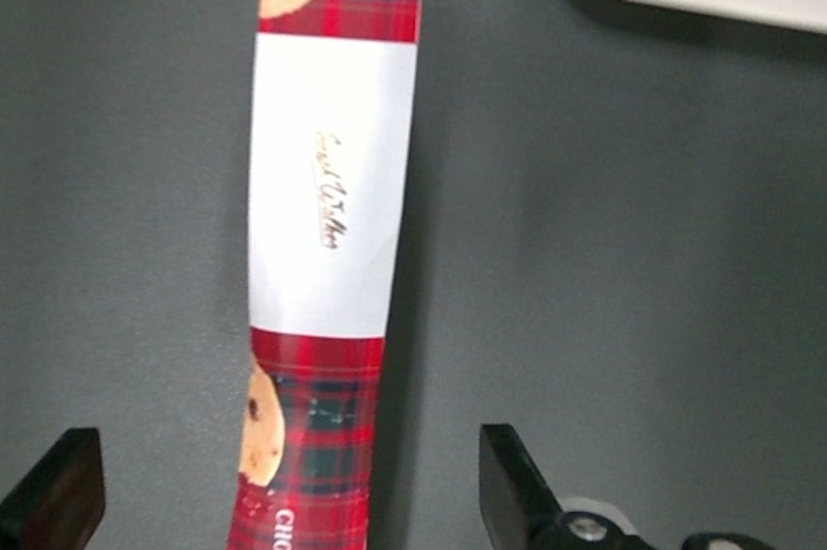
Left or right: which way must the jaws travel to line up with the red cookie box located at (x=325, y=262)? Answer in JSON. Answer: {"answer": "right"}
